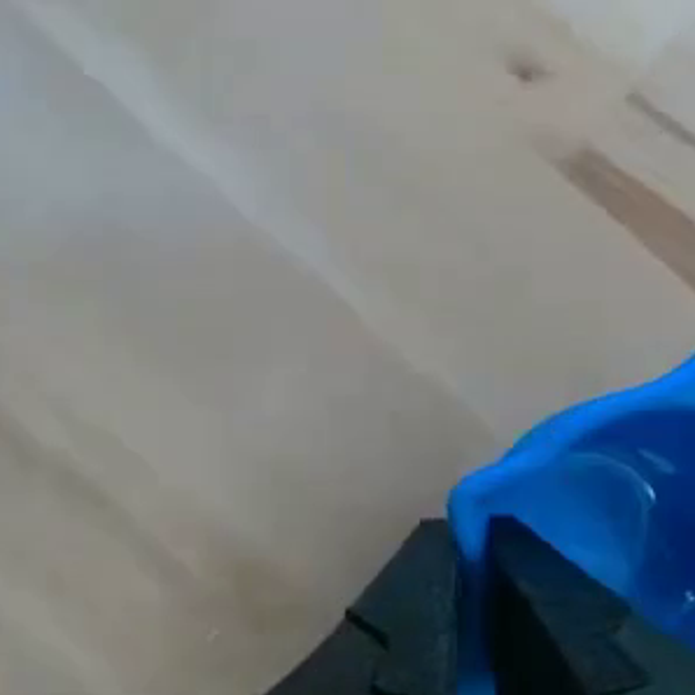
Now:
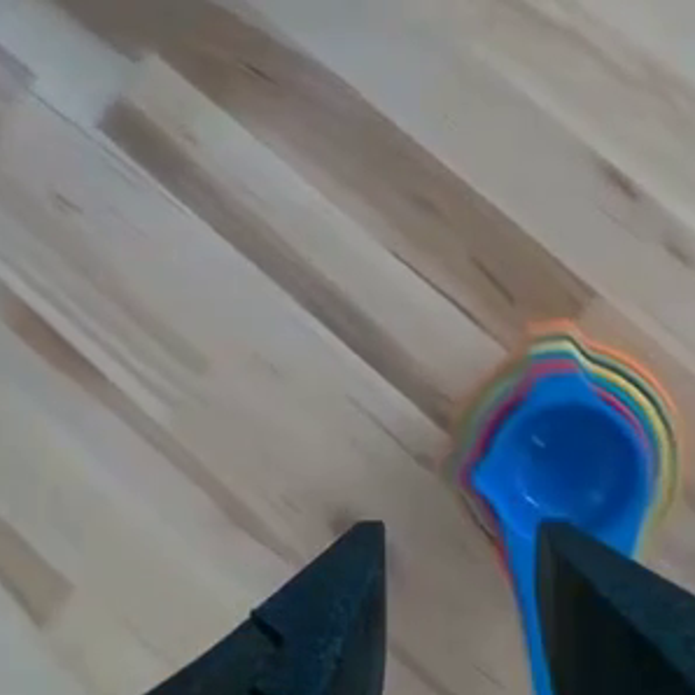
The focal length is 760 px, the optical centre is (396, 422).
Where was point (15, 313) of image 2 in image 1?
out of view
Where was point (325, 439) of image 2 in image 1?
out of view
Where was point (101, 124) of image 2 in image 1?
out of view
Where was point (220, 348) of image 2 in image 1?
out of view
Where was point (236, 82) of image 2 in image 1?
out of view
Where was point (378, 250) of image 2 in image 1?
out of view
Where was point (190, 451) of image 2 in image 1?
out of view
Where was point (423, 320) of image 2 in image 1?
out of view
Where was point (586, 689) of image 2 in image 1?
on the gripper
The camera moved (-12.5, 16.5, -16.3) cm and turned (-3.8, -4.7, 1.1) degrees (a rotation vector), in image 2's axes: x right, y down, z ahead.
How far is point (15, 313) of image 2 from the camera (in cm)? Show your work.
Same point in image 1: out of view, so can't triangulate
Depth ~ 37.2 cm
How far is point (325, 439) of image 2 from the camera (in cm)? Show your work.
Same point in image 1: out of view, so can't triangulate
Depth ~ 35.0 cm
